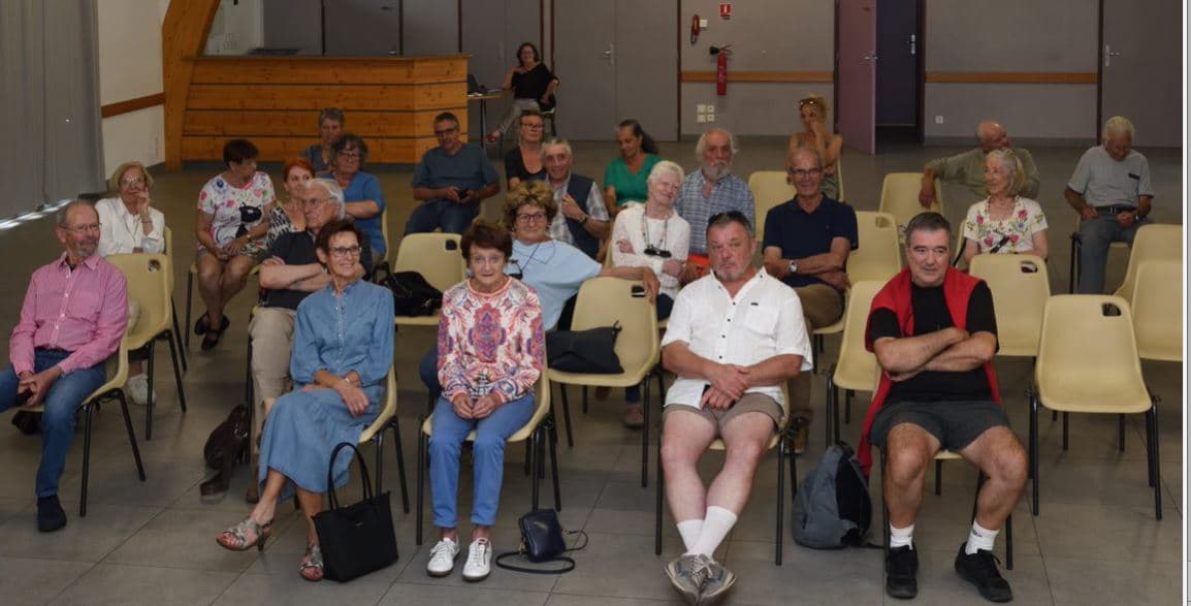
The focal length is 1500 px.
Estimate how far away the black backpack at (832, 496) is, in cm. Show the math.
Opposite edges: (836, 443), (836, 549)
Physical span ≈ 35.8 cm
Apparent span = 549 − 443 = 106 px
Distance from the camera = focal length × physical span ÷ apparent span = 1500 × 35.8 ÷ 106 = 506.6 cm
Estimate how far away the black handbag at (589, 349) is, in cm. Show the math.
Opposite edges: (546, 352), (615, 349)
Physical span ≈ 26.7 cm
Apparent span = √((615 − 546)² + (352 − 349)²) = 69 px
Distance from the camera = focal length × physical span ÷ apparent span = 1500 × 26.7 ÷ 69 = 580.4 cm
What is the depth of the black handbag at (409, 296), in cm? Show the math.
Opposite edges: (382, 280), (440, 306)
Physical span ≈ 28.0 cm
Apparent span = √((440 − 382)² + (306 − 280)²) = 64 px
Distance from the camera = focal length × physical span ÷ apparent span = 1500 × 28.0 ÷ 64 = 656.2 cm
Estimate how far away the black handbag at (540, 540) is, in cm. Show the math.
Opposite edges: (495, 561), (576, 561)
Physical span ≈ 27.0 cm
Apparent span = 576 − 495 = 81 px
Distance from the camera = focal length × physical span ÷ apparent span = 1500 × 27.0 ÷ 81 = 500.0 cm
